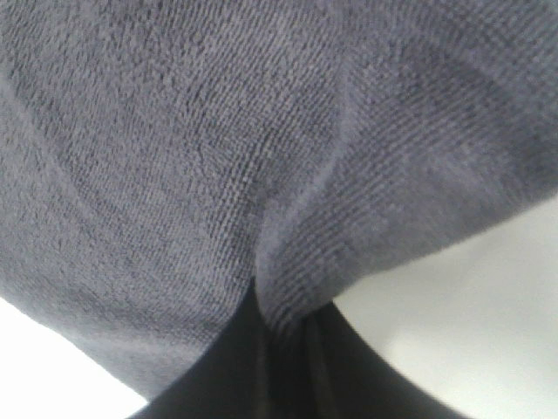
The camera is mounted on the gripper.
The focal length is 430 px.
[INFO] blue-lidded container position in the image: No blue-lidded container visible.
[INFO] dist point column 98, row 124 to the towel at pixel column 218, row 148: 4.3 cm.
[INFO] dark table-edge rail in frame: No.
